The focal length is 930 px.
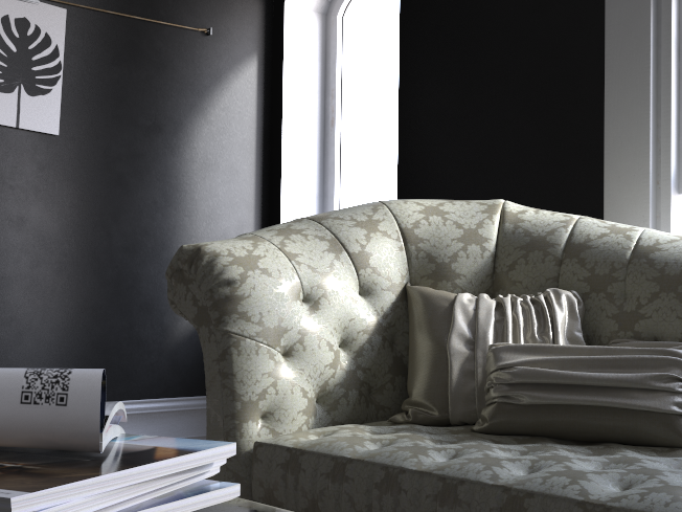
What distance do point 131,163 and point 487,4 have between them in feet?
5.81

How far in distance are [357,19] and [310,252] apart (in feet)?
8.69

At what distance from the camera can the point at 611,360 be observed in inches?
88.4

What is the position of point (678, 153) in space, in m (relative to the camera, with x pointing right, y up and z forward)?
(1.17, 0.35, 3.26)

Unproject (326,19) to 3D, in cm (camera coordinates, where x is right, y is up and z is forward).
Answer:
(-8, 130, 515)

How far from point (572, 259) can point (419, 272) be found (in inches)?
18.1

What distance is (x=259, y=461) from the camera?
91.7 inches

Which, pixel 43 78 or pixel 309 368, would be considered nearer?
pixel 309 368

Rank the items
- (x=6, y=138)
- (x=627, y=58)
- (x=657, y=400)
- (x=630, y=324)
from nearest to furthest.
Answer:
(x=657, y=400), (x=630, y=324), (x=627, y=58), (x=6, y=138)

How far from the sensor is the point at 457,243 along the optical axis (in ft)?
9.49

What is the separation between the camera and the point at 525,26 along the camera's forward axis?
12.5ft

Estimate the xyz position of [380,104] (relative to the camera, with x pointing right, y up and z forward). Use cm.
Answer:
(20, 79, 487)

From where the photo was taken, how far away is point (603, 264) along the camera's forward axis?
2736 mm

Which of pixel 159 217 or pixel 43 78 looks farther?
pixel 159 217

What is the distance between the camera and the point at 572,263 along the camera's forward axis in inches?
110

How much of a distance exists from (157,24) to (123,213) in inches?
37.0

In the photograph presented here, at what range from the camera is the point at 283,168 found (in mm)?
4903

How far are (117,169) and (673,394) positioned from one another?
2.91 m

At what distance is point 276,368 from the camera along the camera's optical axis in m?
2.49

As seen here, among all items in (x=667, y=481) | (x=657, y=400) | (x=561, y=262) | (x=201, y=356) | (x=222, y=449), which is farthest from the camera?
(x=201, y=356)

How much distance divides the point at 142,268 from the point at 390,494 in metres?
2.66

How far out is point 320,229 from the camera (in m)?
2.81

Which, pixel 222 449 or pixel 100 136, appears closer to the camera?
pixel 222 449
